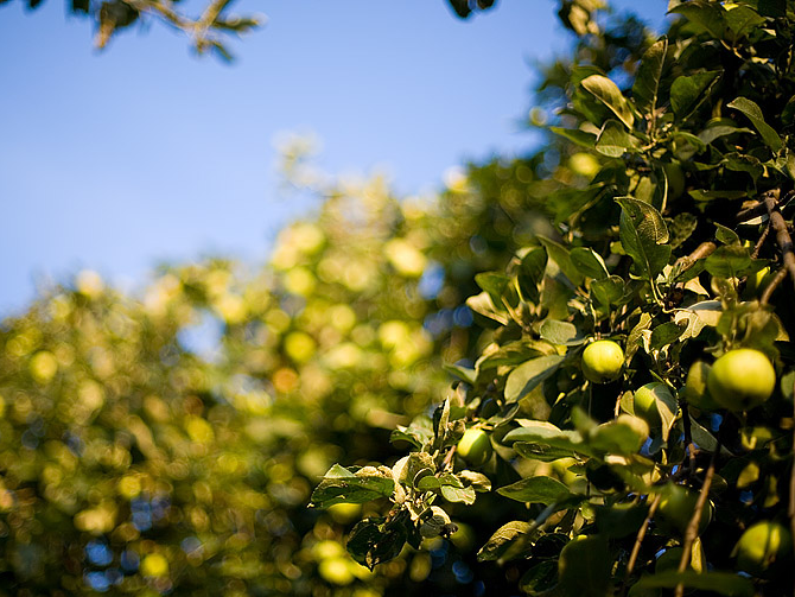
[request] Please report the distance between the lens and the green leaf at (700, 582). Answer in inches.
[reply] ~20.4 inches
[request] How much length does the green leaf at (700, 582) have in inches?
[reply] ~3.4 inches
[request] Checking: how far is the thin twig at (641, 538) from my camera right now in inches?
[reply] ~25.5 inches
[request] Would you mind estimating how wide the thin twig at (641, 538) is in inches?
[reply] ~0.2 inches
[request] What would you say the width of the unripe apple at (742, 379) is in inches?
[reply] ~2.3 inches
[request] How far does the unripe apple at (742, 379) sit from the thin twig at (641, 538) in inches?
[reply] ~6.7 inches
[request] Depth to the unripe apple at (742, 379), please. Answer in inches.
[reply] ~23.5 inches
